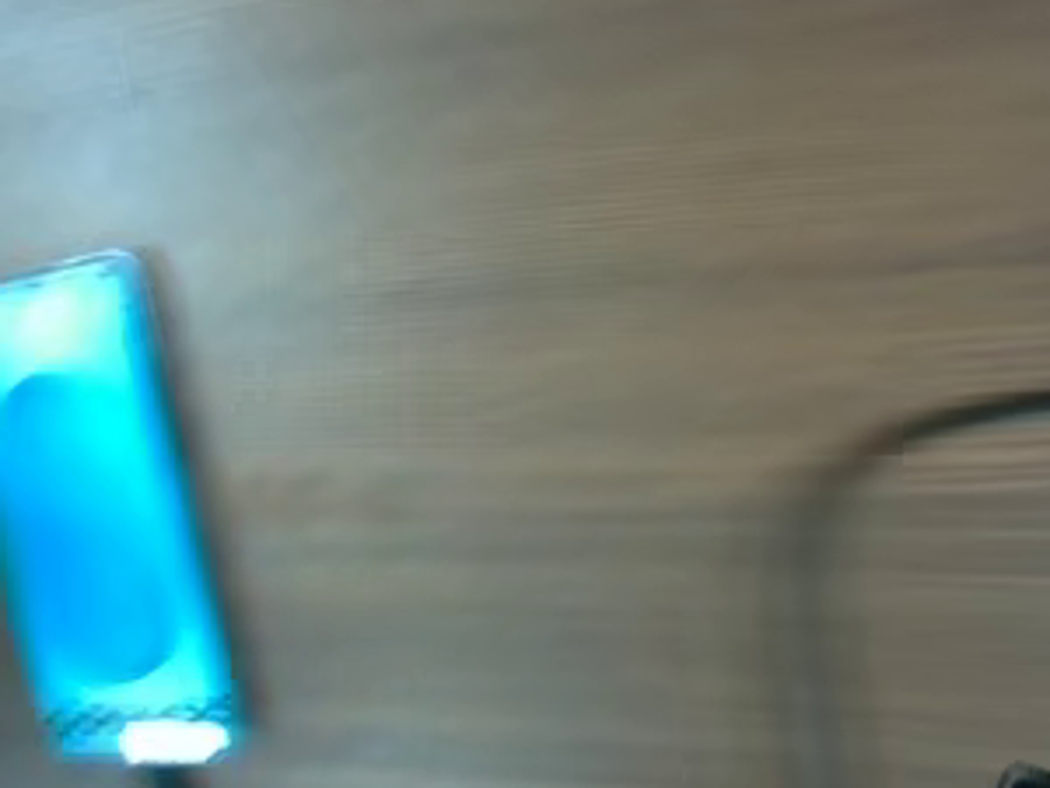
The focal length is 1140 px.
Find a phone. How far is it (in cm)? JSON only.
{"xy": [40, 341], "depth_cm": 31.8}
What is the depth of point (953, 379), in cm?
25.9
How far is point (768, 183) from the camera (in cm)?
26.1
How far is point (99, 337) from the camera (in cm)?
31.2
